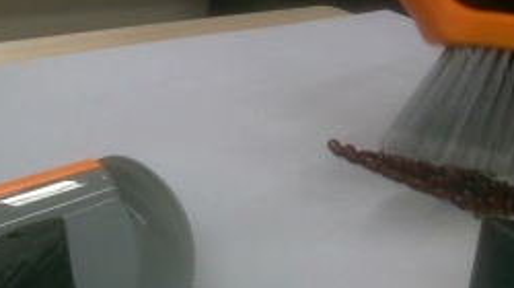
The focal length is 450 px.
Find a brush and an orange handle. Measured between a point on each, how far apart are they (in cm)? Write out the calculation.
Brush: at (484, 120), depth ≈ 22.5 cm
Orange handle: at (451, 23), depth ≈ 21.0 cm
Offset in the image plane ≈ 5.0 cm
Depth offset = 22.5 - 21.0 = 1.5 cm
Straight-line distance = sqrt(offset in the image plane^2 + depth offset^2) = sqrt(5.0^2 + 1.5^2) = 5.2 cm
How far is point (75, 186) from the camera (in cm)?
22.8
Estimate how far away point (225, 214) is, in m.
0.234
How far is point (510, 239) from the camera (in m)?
0.073
